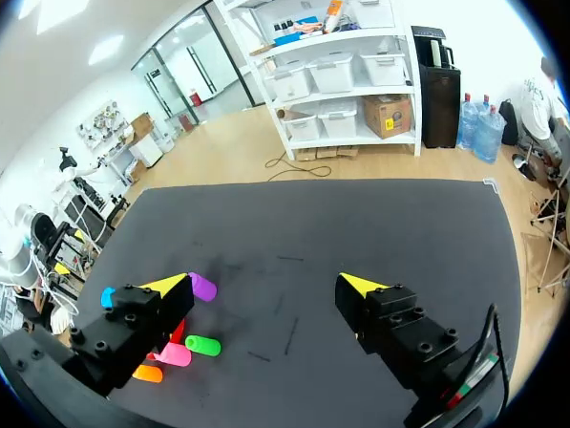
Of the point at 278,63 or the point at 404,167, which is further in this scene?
the point at 278,63

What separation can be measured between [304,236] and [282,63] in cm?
174.4

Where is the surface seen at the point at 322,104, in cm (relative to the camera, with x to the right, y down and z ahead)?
(31.6, -88.5, 145.5)

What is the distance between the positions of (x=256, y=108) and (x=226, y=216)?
331.0 centimetres

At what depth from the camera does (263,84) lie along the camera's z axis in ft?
4.085

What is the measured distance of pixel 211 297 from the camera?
12.05 inches

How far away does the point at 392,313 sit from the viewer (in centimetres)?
6.7

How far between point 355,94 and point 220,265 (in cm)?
132.0

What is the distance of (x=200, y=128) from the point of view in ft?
11.717

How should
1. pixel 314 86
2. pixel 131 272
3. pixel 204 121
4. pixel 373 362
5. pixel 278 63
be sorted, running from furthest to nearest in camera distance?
pixel 204 121 > pixel 278 63 > pixel 314 86 > pixel 131 272 > pixel 373 362

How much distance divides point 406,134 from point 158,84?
443.8cm

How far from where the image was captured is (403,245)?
265mm

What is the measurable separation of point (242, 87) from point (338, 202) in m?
3.674

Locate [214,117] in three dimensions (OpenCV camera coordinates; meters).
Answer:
(-1.464, -2.041, 3.713)

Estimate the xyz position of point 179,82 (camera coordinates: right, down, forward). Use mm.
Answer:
(-2171, -2745, 3124)

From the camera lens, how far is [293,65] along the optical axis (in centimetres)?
117.5

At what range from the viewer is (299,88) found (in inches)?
46.52

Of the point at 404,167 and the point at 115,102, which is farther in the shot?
the point at 115,102

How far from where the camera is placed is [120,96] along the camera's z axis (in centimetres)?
244.0

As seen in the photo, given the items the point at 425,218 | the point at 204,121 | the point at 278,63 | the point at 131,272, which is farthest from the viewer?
the point at 204,121

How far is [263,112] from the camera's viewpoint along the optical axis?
9.479 ft

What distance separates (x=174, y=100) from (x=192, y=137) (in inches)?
44.83
